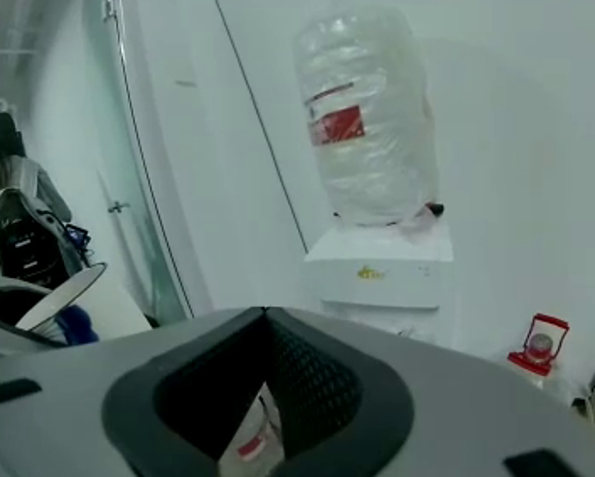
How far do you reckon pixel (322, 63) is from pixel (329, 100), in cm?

Around 7.5 centimetres, point to point.

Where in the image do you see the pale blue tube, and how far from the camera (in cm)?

I can't tell, because I don't see any pale blue tube.

